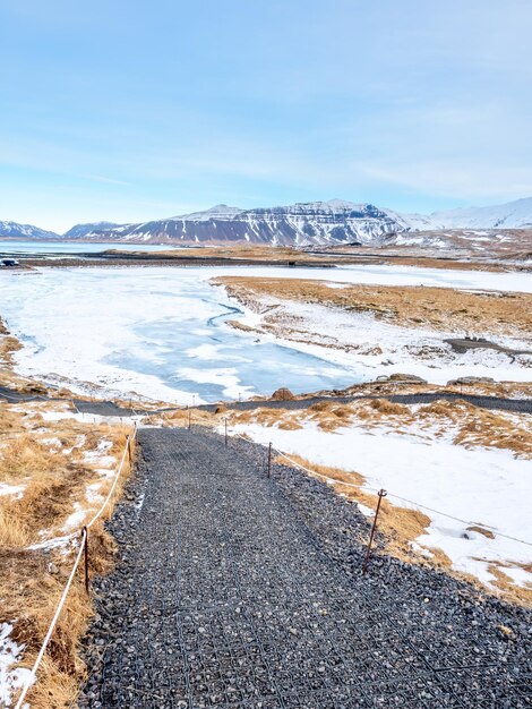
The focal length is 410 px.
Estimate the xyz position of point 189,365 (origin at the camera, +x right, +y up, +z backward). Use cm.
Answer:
(-616, -87, -3294)

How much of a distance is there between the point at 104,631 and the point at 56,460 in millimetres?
6793

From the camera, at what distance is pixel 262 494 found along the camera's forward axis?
1052cm

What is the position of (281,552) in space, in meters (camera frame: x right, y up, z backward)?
(0.29, -3.77, -7.79)

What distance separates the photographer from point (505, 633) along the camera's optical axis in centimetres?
603

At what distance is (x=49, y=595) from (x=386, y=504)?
8.38m

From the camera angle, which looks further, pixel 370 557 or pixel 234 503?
pixel 234 503

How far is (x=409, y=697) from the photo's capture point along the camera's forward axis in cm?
481

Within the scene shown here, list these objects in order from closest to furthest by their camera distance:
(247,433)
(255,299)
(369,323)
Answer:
(247,433) < (369,323) < (255,299)

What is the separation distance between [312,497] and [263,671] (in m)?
5.76

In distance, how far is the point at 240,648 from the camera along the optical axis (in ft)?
17.5

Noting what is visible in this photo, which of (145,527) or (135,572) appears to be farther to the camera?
(145,527)

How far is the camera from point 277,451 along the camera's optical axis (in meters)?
15.1

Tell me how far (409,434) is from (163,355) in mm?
23205

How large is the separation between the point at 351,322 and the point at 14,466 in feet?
132

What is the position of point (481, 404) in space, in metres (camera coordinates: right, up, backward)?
(12.22, -2.86, -23.16)

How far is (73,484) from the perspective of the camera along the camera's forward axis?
31.6ft

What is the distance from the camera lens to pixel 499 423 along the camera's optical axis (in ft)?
61.7

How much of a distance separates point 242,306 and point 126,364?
93.1 feet

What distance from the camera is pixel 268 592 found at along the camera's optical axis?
6.50 m

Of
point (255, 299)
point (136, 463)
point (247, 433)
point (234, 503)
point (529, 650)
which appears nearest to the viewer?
point (529, 650)

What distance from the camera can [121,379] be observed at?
2888 centimetres
